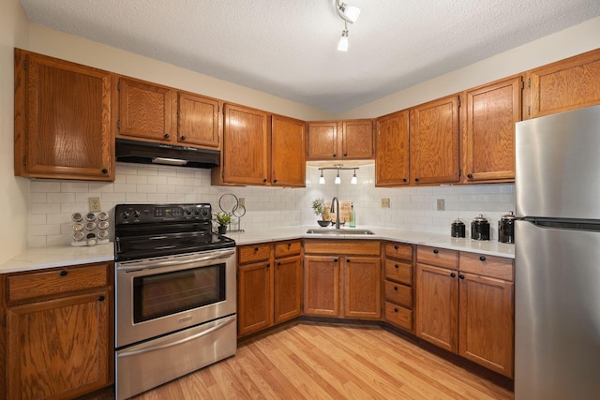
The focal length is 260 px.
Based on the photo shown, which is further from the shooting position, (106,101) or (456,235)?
(456,235)

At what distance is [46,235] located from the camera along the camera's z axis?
198 centimetres

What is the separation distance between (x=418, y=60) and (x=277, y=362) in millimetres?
2894

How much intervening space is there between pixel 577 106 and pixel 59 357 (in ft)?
11.6

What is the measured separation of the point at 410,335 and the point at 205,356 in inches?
70.8

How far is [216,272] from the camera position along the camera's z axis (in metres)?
2.11

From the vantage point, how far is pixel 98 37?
81.9 inches

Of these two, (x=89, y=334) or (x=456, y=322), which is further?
(x=456, y=322)

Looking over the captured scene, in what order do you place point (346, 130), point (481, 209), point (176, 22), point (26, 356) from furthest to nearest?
point (346, 130) > point (481, 209) > point (176, 22) > point (26, 356)

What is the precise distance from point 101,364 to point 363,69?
3.14 metres

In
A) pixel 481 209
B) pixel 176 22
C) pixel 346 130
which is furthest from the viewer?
pixel 346 130

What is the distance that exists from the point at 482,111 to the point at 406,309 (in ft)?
5.96

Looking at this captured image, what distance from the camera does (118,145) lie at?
201 centimetres

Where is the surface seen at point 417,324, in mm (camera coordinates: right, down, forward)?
(1031, 1092, 2285)

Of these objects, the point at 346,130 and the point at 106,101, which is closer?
the point at 106,101

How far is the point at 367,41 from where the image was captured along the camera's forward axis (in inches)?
82.8

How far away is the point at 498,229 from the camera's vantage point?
7.38 ft

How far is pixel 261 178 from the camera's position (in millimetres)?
2762

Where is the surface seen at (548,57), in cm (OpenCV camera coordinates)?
(193, -110, 202)

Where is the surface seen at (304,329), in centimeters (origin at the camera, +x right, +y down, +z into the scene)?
(4, 130, 261)

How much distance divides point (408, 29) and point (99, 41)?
8.09 feet

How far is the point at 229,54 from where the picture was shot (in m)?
2.33

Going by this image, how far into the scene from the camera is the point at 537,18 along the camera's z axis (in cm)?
183
